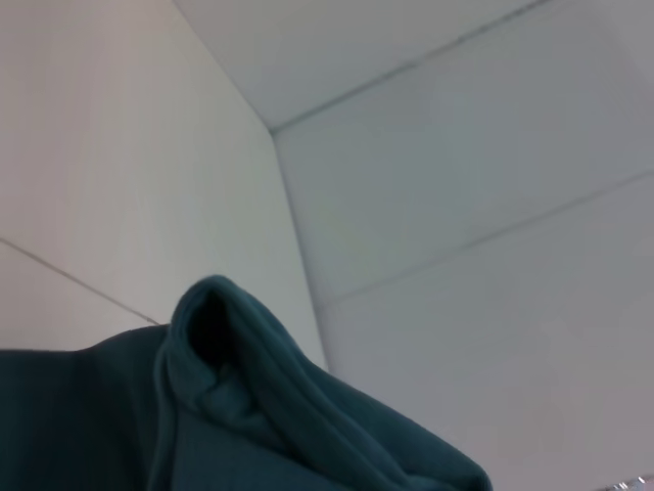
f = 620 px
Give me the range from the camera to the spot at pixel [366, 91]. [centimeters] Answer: I'd estimate 110.3 centimeters.
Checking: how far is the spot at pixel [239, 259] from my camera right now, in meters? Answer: Maybe 0.769 meters.
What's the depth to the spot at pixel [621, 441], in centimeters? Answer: Maybe 76.2 centimeters.
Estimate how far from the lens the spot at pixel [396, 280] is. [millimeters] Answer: Approximately 963 millimeters.
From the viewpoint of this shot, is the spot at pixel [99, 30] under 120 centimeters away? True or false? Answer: true
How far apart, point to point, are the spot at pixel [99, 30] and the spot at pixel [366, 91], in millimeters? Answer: roughly 553 millimeters
